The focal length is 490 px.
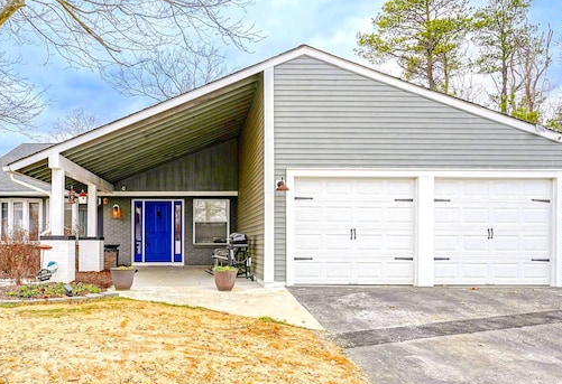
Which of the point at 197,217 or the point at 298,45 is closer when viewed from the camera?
the point at 298,45

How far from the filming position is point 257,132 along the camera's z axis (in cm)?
969

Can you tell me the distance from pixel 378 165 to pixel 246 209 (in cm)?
406

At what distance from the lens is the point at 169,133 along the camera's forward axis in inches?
405

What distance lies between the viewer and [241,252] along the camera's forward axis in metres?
10.9

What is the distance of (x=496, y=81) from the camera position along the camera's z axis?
63.7 ft

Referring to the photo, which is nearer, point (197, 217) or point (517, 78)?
point (197, 217)

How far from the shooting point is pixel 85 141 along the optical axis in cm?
853

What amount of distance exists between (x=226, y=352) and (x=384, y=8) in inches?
715

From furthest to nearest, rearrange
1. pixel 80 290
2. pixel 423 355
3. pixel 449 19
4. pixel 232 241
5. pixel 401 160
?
pixel 449 19 → pixel 232 241 → pixel 401 160 → pixel 80 290 → pixel 423 355

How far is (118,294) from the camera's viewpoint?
24.5 ft

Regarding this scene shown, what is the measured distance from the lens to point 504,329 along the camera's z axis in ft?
18.8

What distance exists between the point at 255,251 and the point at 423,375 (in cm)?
611

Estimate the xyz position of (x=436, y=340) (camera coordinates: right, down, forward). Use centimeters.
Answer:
(165, 158, 520)

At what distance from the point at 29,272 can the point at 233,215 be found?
6106mm

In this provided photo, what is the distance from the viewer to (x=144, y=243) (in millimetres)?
14152

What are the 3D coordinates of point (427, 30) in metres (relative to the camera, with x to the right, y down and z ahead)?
(5.76, -6.33, 18.85)

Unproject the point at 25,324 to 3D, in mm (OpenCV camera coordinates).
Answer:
(-2651, 1369, 5111)

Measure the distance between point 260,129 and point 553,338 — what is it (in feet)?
19.2

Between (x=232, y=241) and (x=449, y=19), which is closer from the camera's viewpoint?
(x=232, y=241)

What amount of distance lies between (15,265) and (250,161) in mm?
5002

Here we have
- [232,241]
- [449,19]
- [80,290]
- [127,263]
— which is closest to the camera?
[80,290]

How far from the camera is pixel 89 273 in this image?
10173 mm
